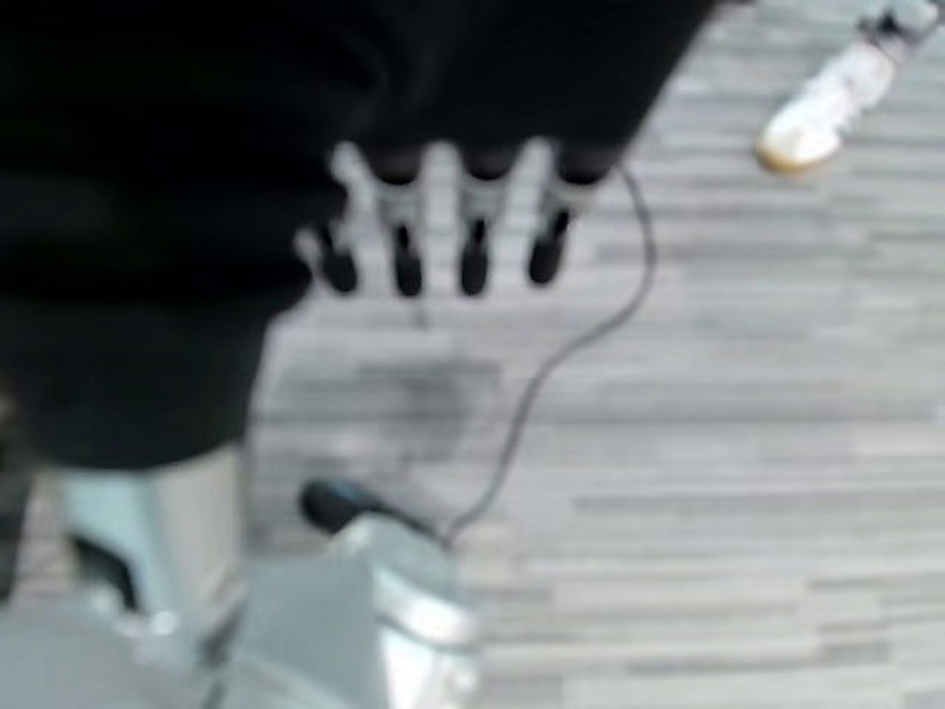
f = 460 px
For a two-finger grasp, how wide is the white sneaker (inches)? Somewhere near 4.0in.
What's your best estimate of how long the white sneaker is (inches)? Probably 9.5in.
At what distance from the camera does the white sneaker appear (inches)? Its depth is about 28.6in.
